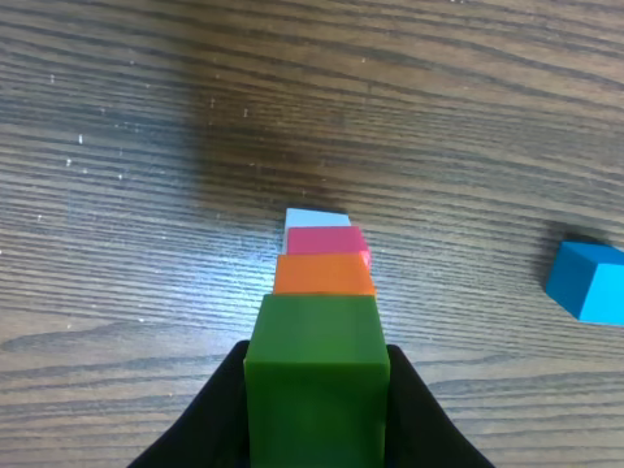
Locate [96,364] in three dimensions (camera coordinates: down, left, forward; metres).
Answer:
(0.061, 0.101, 0.198)

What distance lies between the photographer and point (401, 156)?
175mm

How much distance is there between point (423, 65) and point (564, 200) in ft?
0.28

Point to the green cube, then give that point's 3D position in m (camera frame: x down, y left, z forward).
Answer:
(317, 341), at (0.020, -0.001, 0.081)

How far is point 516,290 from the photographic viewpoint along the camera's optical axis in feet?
0.64

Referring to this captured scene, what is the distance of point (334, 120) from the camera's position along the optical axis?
0.17m

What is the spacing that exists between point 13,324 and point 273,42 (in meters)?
0.17

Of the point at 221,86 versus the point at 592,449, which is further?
the point at 592,449

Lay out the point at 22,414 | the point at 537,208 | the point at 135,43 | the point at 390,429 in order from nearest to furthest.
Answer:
the point at 390,429
the point at 135,43
the point at 537,208
the point at 22,414

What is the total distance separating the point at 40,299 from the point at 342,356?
168 mm

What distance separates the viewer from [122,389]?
0.20 metres

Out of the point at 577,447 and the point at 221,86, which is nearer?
the point at 221,86

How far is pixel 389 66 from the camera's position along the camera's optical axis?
165mm

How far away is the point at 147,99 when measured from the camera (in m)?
0.17

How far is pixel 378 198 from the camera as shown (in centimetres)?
18.0

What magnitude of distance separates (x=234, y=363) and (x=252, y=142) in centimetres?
11.1

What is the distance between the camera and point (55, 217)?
6.99 inches

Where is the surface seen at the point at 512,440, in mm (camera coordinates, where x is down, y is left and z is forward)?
(108, -106, 220)
